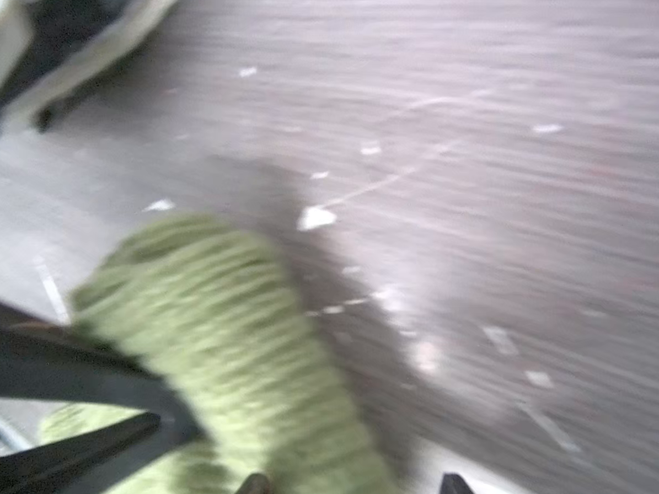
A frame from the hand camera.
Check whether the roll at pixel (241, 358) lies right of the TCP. No
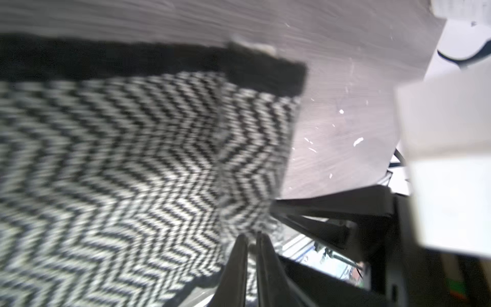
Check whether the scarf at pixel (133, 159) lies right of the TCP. No
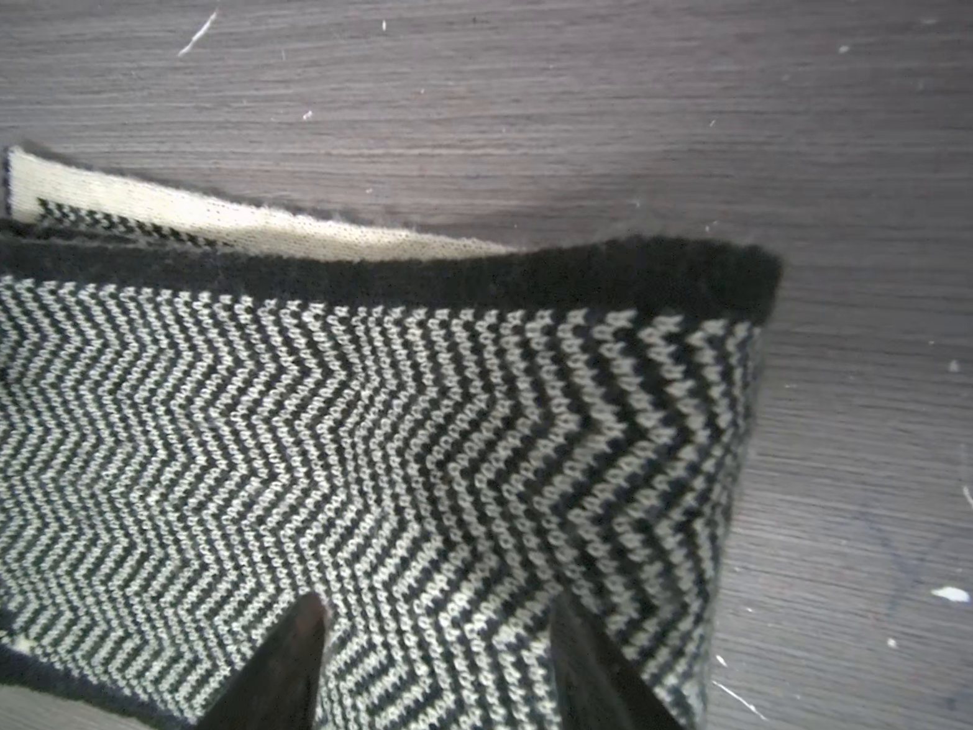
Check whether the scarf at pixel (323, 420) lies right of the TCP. No
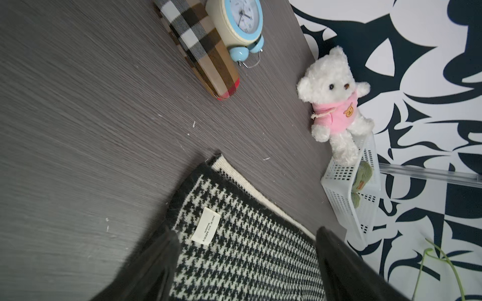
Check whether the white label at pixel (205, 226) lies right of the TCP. No
